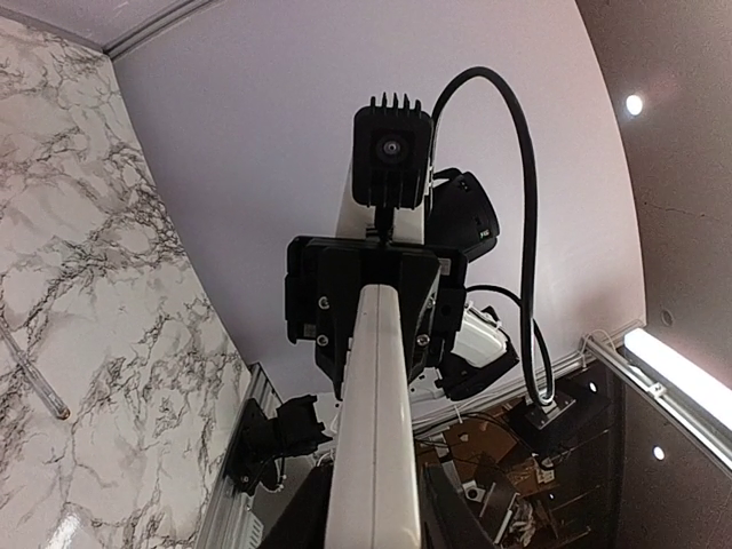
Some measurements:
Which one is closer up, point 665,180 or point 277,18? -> Point 277,18 is closest.
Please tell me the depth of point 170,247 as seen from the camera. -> 23.9 in, roughly.
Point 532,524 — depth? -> Roughly 104.5 in from the viewpoint.
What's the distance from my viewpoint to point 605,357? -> That's 29.7 in.
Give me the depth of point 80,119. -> About 16.5 in.
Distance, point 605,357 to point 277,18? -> Best guess: 38.5 in.
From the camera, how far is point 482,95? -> Approximately 26.1 in.
